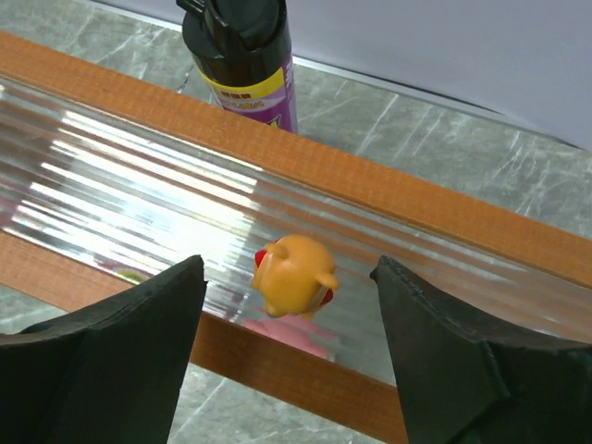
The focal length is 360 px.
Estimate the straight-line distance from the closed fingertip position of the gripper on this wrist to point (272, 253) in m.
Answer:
0.042

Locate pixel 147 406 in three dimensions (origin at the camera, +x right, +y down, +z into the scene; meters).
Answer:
(-0.042, 0.050, 0.097)

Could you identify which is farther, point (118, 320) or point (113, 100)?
point (113, 100)

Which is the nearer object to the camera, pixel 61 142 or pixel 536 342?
pixel 536 342

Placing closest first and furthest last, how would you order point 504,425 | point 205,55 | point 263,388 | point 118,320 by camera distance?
point 504,425 < point 118,320 < point 263,388 < point 205,55

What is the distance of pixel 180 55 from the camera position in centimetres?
48.6

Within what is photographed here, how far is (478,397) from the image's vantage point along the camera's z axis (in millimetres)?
63

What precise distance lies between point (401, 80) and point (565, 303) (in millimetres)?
384

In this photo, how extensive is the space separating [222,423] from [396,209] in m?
0.378

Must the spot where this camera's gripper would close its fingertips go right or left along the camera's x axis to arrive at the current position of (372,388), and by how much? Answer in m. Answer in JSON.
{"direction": "right", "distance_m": 0.033}

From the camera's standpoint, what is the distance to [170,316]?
0.112m

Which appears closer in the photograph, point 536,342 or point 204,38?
point 536,342

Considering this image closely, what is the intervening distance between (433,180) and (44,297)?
415 mm

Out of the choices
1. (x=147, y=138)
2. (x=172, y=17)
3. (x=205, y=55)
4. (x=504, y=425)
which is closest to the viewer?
(x=504, y=425)

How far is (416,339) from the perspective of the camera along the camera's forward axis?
0.319 feet

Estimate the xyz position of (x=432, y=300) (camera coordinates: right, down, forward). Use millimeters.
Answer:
(34, 21, 96)

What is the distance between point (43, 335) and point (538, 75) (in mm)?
477

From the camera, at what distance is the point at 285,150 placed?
15.8 cm

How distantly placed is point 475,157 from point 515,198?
0.070 m

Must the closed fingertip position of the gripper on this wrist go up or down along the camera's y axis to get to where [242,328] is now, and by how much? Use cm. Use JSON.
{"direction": "down", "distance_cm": 2.6}

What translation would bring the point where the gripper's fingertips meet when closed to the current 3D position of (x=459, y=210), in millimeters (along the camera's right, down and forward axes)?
(71, -23, 3)

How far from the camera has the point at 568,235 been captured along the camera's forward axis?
15.0 cm

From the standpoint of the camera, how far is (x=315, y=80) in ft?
1.559

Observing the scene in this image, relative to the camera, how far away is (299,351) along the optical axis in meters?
0.147

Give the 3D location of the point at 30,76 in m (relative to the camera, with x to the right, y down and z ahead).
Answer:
(-0.125, -0.066, 0.165)

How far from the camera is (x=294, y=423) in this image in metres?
0.414

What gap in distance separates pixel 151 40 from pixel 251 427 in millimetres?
511
